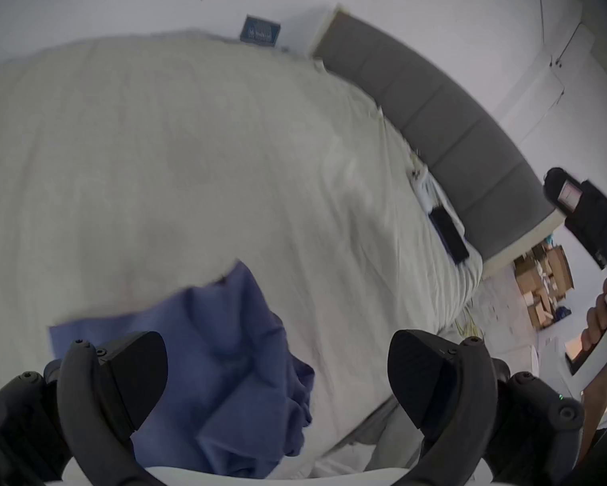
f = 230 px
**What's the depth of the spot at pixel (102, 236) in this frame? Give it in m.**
0.177 metres

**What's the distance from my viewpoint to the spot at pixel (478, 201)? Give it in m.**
0.525 metres

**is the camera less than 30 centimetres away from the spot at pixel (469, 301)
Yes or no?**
no

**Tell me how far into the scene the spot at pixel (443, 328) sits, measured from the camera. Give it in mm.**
395 millimetres

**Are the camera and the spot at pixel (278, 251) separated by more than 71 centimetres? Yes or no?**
no

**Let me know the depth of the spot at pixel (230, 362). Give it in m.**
0.189 metres

